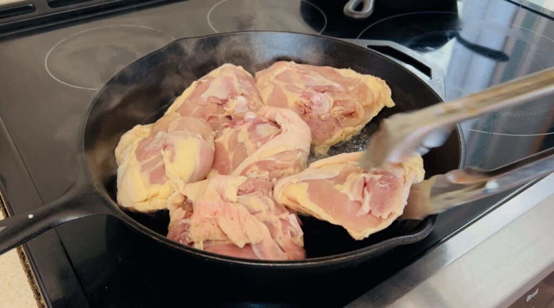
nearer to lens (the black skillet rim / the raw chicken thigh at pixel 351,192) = the black skillet rim
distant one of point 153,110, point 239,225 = point 153,110
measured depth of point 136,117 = 0.569 metres
